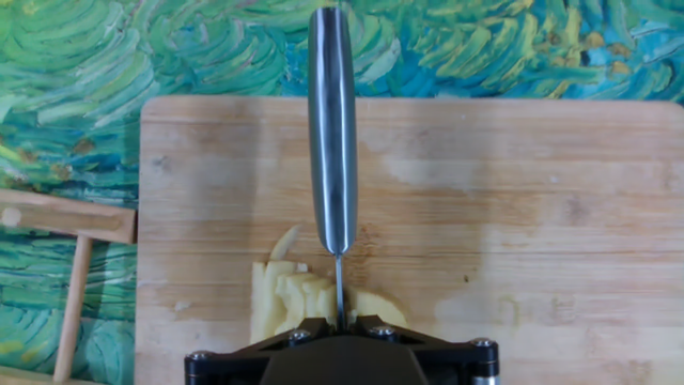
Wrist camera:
What is the distance between the camera and the point at [626, 322], in cm? Number only.
28.4

checking depth order, the knife at [332, 127] or the point at [494, 106] nearer the camera?
knife at [332, 127]

Where along the depth axis is the potatoes at [291, 299], counting from the camera, in cm? Number only.
28.4

